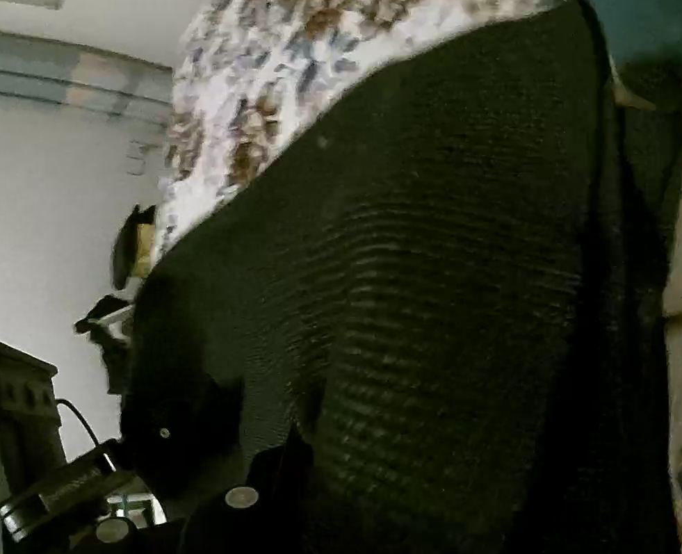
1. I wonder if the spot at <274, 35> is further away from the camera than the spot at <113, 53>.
nope
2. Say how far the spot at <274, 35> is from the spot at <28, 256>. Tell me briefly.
The straight-line distance between the spot at <274, 35> and the spot at <28, 256> is 1.61 m.
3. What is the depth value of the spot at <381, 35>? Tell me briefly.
From the viewpoint of this photo, the spot at <381, 35> is 0.38 m away.
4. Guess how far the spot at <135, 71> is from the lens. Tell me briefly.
The depth of the spot at <135, 71> is 1.51 m.
